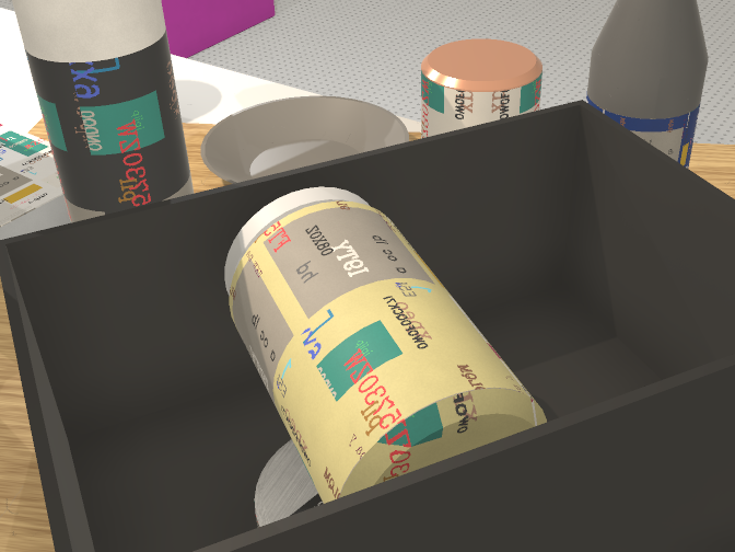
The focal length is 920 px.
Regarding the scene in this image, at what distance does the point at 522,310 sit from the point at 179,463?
0.212 m

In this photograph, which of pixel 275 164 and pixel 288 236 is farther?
pixel 275 164

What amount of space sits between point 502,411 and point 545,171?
0.219m

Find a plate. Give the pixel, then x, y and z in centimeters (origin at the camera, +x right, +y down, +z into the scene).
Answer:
(296, 135), at (-5.5, -10.9, 71.8)

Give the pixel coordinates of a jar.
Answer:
(363, 344)

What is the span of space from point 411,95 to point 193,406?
6.296ft

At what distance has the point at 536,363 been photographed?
496 mm

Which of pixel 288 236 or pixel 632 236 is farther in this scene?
pixel 632 236

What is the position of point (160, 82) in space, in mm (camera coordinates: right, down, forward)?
(-114, -106, 509)

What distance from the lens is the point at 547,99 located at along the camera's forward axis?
2271 millimetres

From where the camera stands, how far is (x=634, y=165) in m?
0.455

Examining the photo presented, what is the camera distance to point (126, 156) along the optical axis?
51.3 cm

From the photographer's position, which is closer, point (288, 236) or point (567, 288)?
point (288, 236)

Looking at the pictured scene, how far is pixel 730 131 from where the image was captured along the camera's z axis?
209.6cm

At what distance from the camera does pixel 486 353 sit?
33.3 centimetres

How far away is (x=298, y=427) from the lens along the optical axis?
34.1 cm

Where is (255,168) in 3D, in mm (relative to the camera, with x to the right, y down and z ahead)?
(-83, -79, 682)

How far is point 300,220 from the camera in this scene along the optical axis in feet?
1.265

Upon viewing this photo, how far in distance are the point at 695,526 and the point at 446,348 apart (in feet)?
0.433
